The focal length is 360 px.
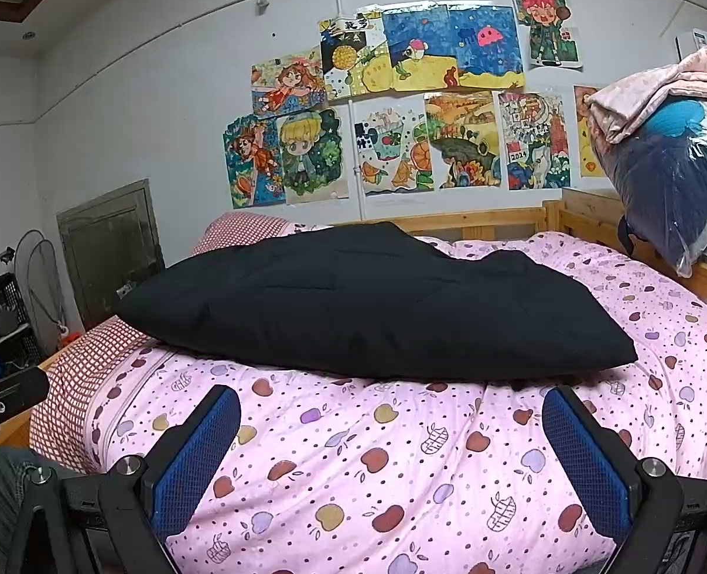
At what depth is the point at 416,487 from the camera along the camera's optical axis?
0.660 feet

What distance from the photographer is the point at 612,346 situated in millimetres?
243

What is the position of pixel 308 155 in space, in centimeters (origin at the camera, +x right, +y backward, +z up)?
(-17.5, -129.7, 49.3)

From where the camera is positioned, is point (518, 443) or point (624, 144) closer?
point (518, 443)

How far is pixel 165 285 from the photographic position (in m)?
0.353

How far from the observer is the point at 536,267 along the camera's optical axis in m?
0.395

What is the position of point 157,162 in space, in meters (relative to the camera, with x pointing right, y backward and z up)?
(-0.932, -1.443, 0.574)

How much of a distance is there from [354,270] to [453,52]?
116.7cm

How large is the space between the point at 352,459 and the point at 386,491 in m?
0.033

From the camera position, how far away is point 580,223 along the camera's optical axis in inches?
36.95

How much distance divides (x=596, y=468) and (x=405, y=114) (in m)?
1.303

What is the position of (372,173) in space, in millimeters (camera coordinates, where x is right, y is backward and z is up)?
(66, -1272, 413)

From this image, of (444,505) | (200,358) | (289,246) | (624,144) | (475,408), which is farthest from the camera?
(624,144)

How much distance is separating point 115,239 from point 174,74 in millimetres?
905

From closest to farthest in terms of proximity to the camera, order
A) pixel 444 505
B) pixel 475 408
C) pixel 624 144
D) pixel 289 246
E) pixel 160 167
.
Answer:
pixel 444 505 → pixel 475 408 → pixel 289 246 → pixel 624 144 → pixel 160 167

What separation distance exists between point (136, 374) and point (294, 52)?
4.309 feet

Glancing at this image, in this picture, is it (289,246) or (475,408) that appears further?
(289,246)

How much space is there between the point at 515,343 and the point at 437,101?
1139 millimetres

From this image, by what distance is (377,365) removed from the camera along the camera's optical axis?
28.8 cm

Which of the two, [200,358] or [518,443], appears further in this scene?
[200,358]

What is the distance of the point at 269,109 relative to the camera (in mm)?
1267

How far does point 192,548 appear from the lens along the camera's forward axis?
0.605ft

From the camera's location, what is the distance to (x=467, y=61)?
1062mm
